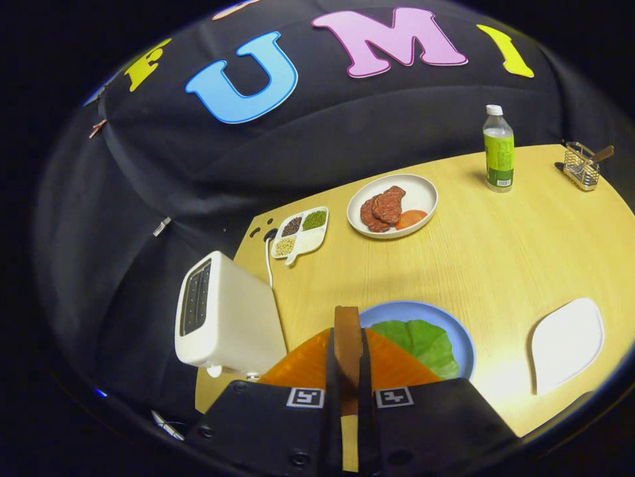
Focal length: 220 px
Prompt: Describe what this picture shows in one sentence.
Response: A gripper reaches over a light wooden table holding a white toaster, dishes of food, a bottle and a small wire basket, with large colourful letters on a black cloth behind.

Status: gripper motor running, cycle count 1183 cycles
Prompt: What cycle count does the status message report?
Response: 1183 cycles

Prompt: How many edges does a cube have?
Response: A cube has twelve edges.

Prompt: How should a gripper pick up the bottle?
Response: Grip it gently around the middle and keep it upright so the plastic isn't crushed.

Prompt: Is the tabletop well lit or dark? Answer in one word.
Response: Lit

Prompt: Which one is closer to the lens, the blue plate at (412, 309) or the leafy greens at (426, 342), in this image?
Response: The leafy greens

